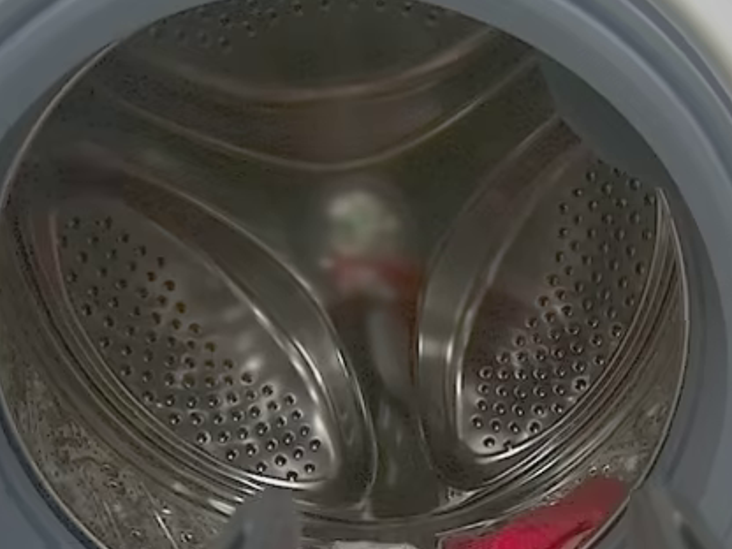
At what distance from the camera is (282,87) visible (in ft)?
2.087

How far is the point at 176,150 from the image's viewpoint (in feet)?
2.185

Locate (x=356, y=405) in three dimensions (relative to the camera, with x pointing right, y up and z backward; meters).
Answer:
(-0.007, -0.108, -0.700)

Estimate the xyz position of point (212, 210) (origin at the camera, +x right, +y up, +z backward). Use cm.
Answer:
(-11.2, 4.4, -67.7)

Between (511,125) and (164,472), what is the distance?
38.8 centimetres

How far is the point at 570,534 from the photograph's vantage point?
40.8cm

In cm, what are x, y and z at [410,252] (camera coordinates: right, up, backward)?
(3.6, 1.4, -66.6)

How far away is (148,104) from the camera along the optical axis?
653 mm

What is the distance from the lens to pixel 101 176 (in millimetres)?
678

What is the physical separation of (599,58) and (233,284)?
1.488 ft

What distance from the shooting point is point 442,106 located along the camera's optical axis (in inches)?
24.26

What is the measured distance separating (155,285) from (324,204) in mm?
148

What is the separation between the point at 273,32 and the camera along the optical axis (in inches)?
24.46

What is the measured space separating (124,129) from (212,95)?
71mm

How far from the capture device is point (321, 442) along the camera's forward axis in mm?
713

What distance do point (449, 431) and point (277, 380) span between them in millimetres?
147

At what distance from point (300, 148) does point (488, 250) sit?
15.4 centimetres

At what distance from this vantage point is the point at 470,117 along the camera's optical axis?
61.4cm
